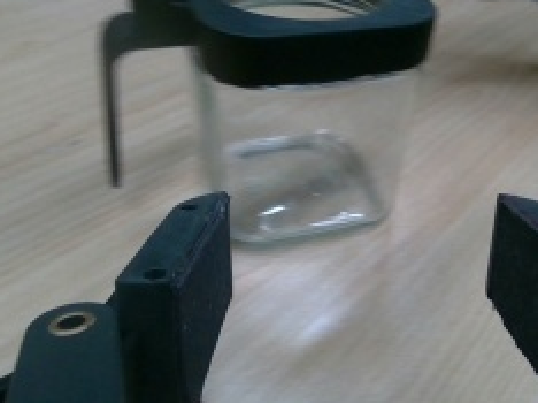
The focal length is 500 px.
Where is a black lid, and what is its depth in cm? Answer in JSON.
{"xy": [260, 49], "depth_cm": 13.0}
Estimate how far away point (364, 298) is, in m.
0.17
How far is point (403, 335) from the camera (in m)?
0.16
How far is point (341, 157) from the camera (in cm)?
17.3
